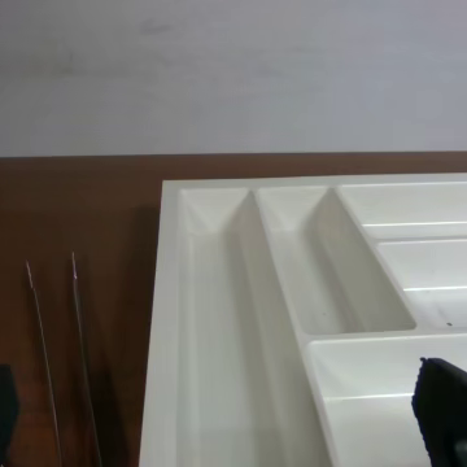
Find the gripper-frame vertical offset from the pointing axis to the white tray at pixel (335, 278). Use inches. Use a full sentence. For the arm to point straight at the white tray at pixel (335, 278), its up/down shift in the gripper's frame is 5.0 inches down.
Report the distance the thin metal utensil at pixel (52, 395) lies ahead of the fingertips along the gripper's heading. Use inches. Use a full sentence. Ignoring sideways offset, the thin metal utensil at pixel (52, 395) is ahead of the fingertips along the gripper's axis by 5.2 inches.
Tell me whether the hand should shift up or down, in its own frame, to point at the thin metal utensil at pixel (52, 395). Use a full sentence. For pointing at the thin metal utensil at pixel (52, 395), the required vertical shift in the gripper's own frame is down.
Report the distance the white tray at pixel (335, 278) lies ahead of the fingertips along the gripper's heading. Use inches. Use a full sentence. Ignoring sideways offset, the white tray at pixel (335, 278) is ahead of the fingertips along the gripper's axis by 9.8 inches.
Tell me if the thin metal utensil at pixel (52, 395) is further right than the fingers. No.
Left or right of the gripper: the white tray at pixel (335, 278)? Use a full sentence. In the photo, the white tray at pixel (335, 278) is found to the right of the gripper.
